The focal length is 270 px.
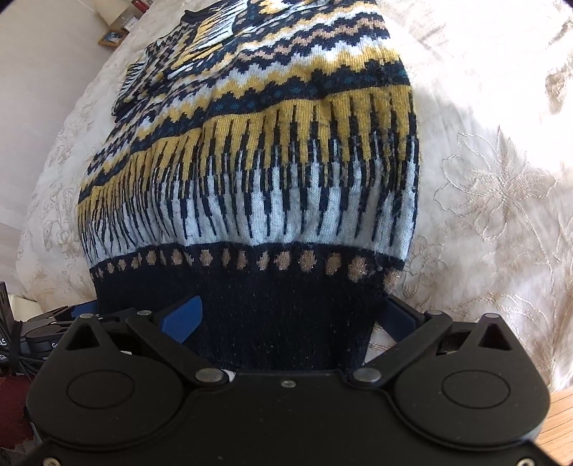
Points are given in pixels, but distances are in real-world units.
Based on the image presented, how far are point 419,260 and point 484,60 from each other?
13.0 centimetres

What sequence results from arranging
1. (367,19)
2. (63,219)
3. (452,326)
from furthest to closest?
(63,219) > (367,19) > (452,326)

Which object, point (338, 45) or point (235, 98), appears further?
point (235, 98)

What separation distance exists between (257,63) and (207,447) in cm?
21.1

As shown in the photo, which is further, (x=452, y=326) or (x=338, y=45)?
(x=338, y=45)

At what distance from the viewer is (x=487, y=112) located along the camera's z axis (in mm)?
102

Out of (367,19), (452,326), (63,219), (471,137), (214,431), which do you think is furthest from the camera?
(63,219)

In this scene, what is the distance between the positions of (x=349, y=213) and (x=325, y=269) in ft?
0.108

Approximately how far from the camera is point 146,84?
27.7 cm

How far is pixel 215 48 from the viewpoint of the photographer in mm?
234

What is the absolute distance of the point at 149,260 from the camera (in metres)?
0.201

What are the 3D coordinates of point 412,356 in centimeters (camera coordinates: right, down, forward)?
(3.3, 3.3, 6.2)

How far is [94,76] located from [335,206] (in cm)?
196.0

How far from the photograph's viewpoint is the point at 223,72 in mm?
186

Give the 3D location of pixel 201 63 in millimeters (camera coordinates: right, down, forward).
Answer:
(-102, -196, 244)

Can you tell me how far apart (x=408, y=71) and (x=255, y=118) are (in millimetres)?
99

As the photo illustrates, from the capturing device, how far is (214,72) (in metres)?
0.214

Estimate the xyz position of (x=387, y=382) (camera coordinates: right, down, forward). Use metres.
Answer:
(0.023, 0.035, 0.054)

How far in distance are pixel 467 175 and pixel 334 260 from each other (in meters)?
0.088

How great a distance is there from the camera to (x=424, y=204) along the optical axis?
4.99 inches

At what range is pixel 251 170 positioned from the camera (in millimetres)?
148

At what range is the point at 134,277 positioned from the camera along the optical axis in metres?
0.210
